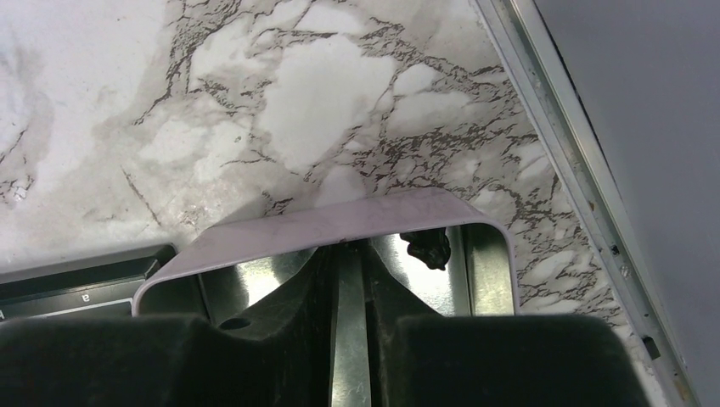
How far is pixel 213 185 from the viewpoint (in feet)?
0.488

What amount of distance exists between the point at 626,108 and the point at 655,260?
102mm

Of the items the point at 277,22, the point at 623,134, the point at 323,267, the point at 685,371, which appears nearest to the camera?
the point at 323,267

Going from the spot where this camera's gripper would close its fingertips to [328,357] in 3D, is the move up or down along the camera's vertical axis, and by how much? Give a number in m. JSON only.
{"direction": "down", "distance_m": 0.025}

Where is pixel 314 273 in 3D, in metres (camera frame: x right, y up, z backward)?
(-0.014, -0.020, -0.110)

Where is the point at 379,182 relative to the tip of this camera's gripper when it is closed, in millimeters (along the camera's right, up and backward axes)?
(13, 28, -4)

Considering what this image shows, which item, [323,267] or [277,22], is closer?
[323,267]

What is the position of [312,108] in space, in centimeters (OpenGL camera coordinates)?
(-1.9, 3.8, -14.5)

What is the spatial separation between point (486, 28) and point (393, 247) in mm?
95

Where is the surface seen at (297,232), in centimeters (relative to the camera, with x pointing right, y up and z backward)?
(-2.1, -0.9, -12.2)

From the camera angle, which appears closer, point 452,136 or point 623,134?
point 452,136

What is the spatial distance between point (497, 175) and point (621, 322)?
0.101 metres

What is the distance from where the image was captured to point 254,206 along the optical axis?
0.152 meters

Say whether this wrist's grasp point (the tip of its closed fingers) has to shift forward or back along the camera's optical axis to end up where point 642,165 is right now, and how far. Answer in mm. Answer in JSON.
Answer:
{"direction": "forward", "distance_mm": 37}

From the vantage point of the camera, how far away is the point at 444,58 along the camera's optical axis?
144 mm

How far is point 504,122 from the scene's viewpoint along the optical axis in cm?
15.2

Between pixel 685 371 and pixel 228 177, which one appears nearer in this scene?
pixel 228 177

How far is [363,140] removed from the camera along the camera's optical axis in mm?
149

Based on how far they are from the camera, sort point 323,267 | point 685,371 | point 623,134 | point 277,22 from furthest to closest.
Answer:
point 685,371, point 623,134, point 277,22, point 323,267

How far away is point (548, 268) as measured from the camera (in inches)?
6.62

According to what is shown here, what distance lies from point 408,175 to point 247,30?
0.084 meters

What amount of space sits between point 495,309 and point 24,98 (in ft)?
0.623

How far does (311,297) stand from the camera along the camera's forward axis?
0.301ft

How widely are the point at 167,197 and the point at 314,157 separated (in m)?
0.062

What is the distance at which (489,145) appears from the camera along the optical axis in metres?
0.153

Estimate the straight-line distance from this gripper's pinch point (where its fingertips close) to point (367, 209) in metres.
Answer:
0.023

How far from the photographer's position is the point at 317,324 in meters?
0.088
